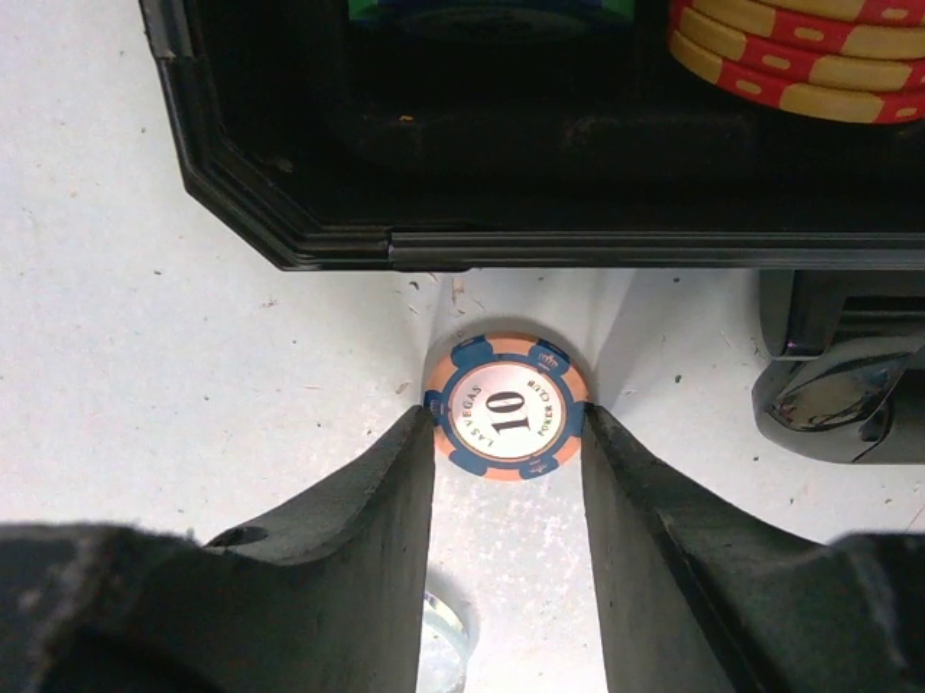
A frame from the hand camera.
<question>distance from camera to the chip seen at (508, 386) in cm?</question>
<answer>approximately 14.5 centimeters</answer>
